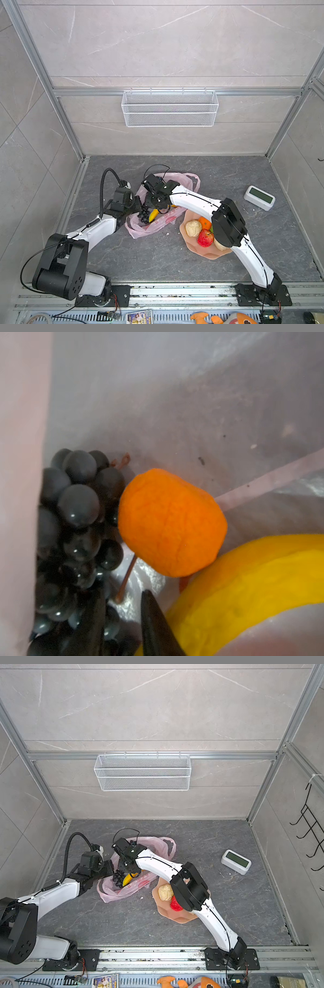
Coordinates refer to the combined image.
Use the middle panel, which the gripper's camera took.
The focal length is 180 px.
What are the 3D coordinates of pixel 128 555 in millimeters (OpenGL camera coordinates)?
(-26, -43, -133)

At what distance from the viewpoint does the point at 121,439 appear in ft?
0.41

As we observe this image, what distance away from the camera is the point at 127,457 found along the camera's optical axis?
0.404ft

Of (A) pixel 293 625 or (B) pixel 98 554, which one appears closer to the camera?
(B) pixel 98 554

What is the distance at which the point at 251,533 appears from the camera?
0.400 ft

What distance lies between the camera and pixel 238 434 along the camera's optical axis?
0.12 metres

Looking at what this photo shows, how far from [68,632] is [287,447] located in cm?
16.5

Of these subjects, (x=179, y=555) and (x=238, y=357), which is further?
(x=238, y=357)

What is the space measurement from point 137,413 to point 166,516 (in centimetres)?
7.6

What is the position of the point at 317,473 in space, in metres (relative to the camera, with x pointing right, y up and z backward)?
(0.079, 0.010, -0.115)

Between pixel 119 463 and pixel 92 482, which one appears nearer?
pixel 92 482

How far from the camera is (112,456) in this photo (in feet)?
0.41

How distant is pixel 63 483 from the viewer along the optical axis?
0.254 feet

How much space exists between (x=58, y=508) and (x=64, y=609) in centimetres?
5.4

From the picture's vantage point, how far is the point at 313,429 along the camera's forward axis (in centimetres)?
11.3

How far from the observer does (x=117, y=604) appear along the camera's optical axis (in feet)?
0.43

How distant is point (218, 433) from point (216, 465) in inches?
0.70
